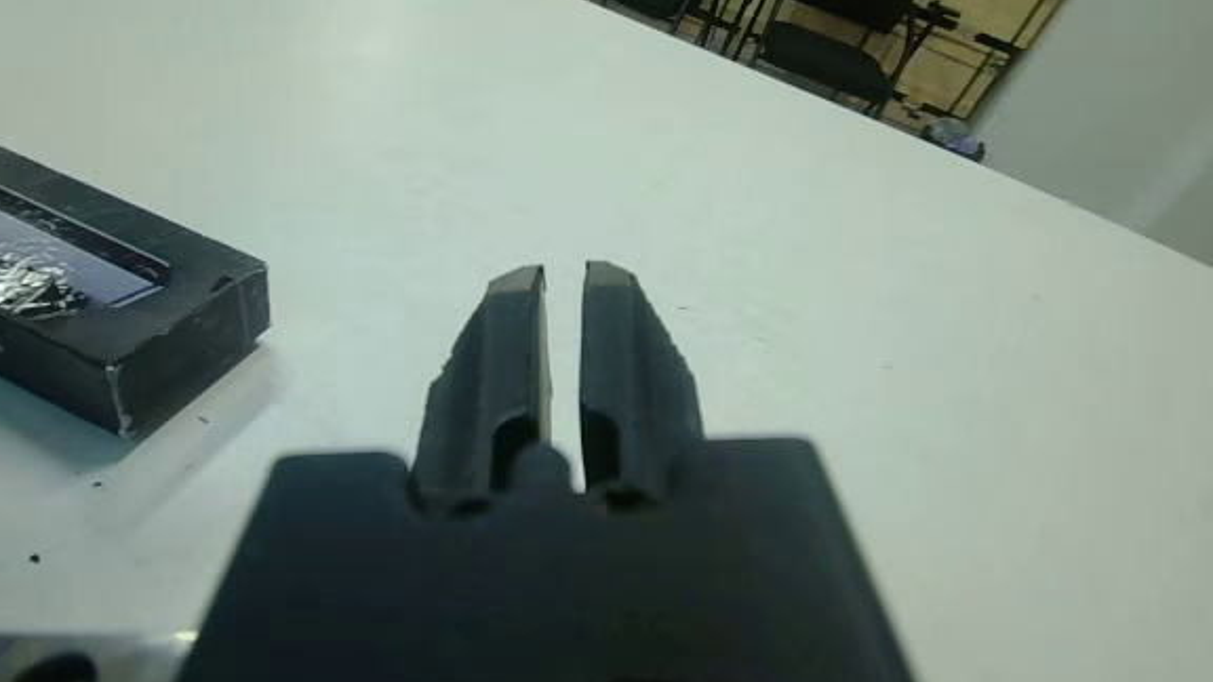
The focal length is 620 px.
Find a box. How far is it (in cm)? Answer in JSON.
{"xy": [72, 291], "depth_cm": 16.9}
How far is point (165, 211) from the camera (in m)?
0.240
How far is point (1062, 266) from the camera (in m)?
0.450
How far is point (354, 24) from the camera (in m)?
0.430
